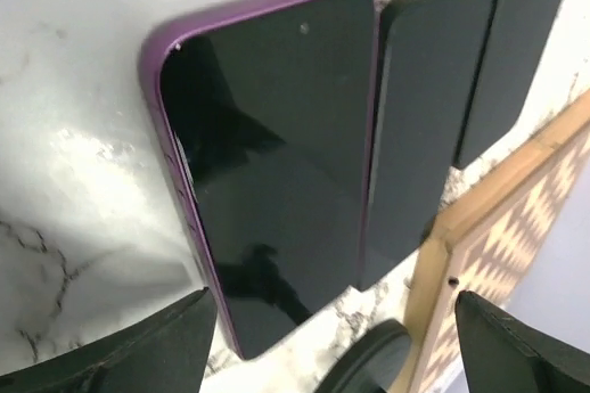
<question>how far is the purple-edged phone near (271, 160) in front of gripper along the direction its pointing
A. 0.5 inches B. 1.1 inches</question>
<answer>B. 1.1 inches</answer>
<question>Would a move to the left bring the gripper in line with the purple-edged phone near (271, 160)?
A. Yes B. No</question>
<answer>A. Yes</answer>
